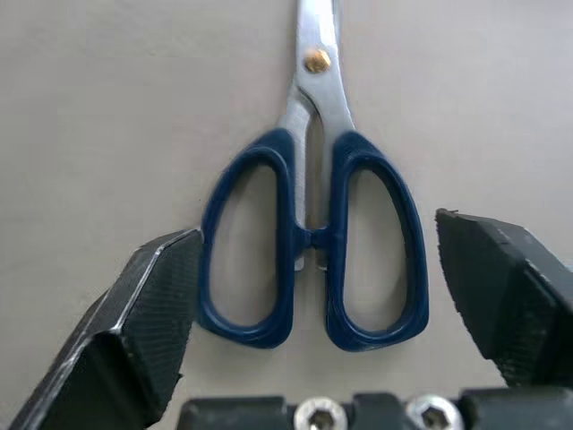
Prompt: What's the 3D distance the point at (340,237) to the point at (256,254) in m? Round it. Leave out the unit.
Response: 0.03

Prompt: depth from camera for the point at (520,128)
Give it in m. Round it. Leave out the unit.
Response: 0.13

Prompt: How far into the scene is the point at (330,21), counting from the camera in m? Round it. Leave out the unit.
Response: 0.14

Prompt: Camera distance of the point at (340,237) in m? Round it. Leave out the unit.
Response: 0.12

Prompt: Depth of the point at (273,73) from the viewer in m? Round it. Leave out the unit.
Response: 0.14

Prompt: What is the direct line distance between the point at (431,30) and the point at (330,21) in m? Round it. Leave out the unit.
Response: 0.04

